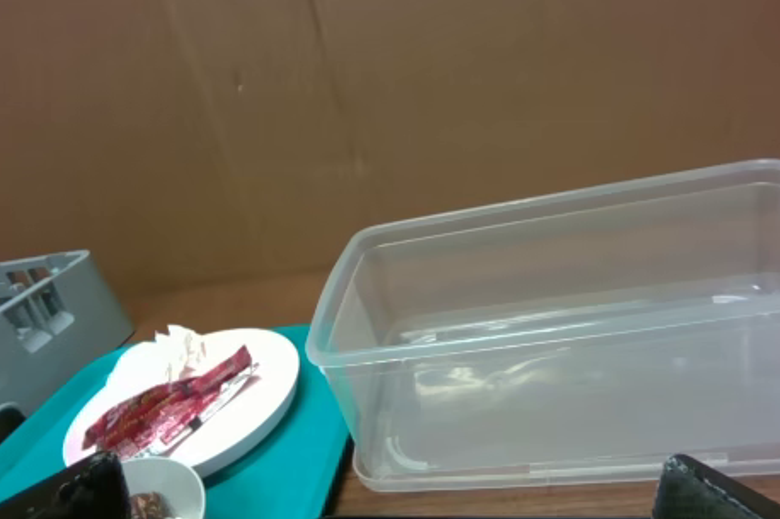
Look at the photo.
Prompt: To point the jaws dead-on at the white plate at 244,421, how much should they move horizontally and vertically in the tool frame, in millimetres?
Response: left: 108 mm / down: 192 mm

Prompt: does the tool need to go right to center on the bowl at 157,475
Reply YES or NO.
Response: NO

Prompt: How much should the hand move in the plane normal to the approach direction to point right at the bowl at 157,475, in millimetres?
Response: left: 141 mm / down: 174 mm

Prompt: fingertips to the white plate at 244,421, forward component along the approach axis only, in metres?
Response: 0.254 m

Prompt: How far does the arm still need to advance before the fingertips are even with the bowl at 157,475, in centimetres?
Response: 18.1 cm

